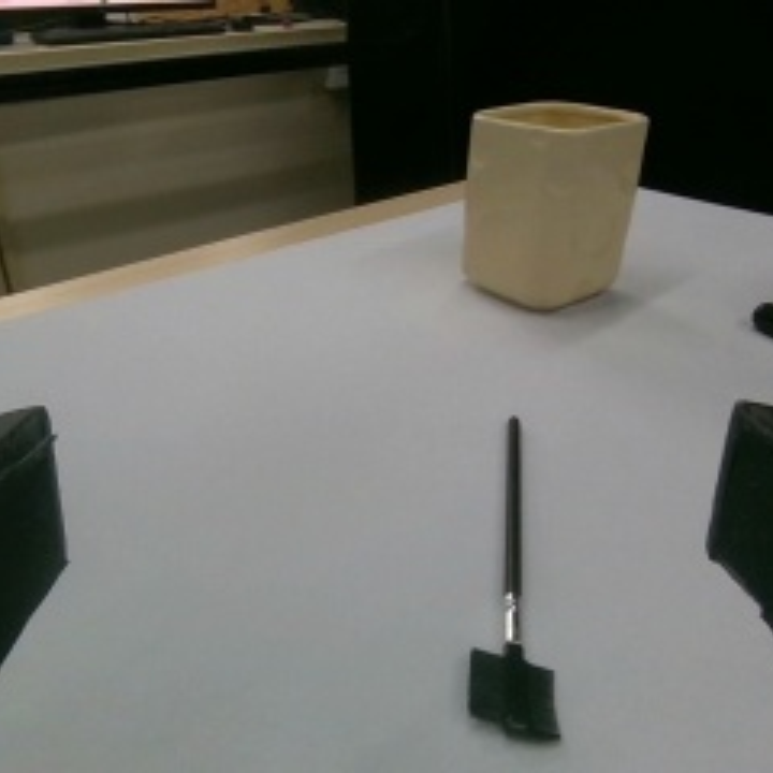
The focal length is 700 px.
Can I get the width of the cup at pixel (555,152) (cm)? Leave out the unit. 9.7
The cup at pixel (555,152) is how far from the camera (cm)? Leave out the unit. 37.7
